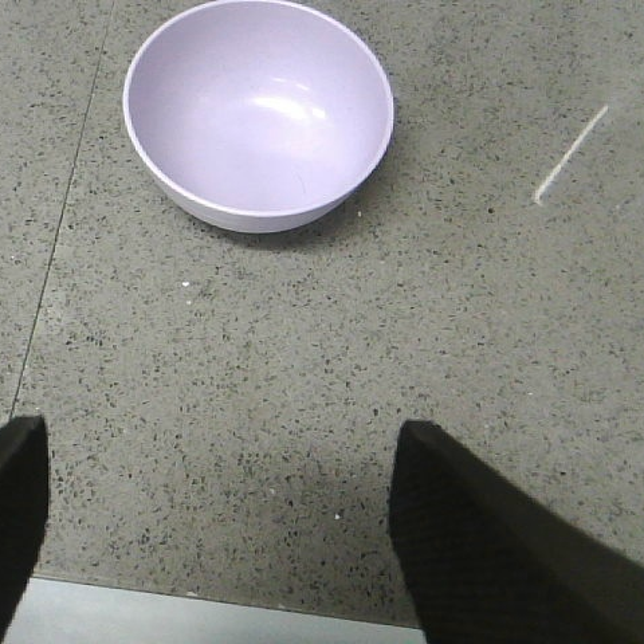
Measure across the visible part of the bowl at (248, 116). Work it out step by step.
True size ≈ 13.1 cm
Opposite edges: (125, 116), (392, 116)
Apparent size = 392 − 125 = 267 px
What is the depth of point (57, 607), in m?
0.288
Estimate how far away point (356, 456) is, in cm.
31.9
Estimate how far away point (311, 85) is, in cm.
37.3
